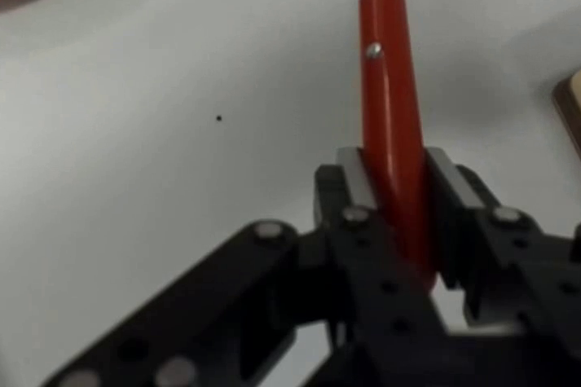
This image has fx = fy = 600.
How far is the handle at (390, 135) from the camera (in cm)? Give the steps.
True span ≈ 1.5 cm
Opposite edges: (364, 139), (421, 132)
Span in the image = √((421 - 364)² + (139 - 132)²) = 57 px
Distance = focal length × true span / span in the image = 600 × 1.5 / 57 = 15.8 cm
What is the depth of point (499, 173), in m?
0.206
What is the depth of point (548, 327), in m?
0.089
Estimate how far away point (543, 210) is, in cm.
20.2
